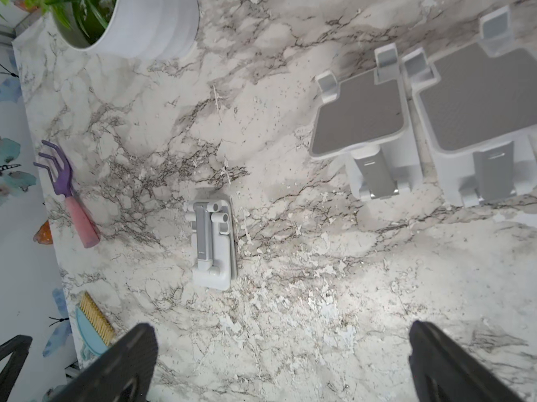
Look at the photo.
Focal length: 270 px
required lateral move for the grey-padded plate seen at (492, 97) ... right
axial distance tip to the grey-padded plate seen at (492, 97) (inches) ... 4
